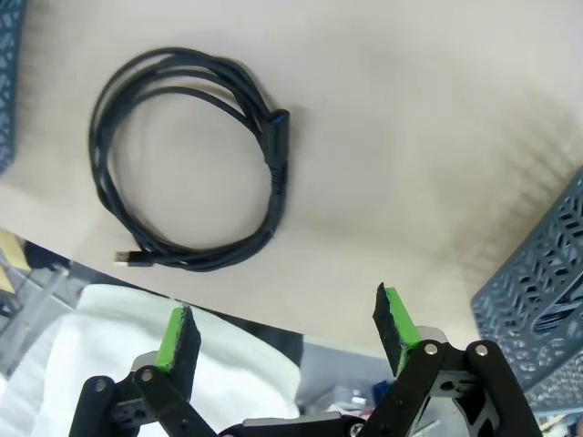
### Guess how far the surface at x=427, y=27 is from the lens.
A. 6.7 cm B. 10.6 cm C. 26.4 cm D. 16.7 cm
D. 16.7 cm

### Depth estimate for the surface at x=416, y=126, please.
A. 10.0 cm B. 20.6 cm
B. 20.6 cm

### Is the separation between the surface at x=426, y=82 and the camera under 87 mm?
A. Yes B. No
B. No

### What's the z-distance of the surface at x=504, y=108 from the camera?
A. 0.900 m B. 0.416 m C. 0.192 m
C. 0.192 m

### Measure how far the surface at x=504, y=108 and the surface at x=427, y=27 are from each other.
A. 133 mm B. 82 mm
B. 82 mm

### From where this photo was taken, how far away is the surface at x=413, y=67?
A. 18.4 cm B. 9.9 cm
A. 18.4 cm

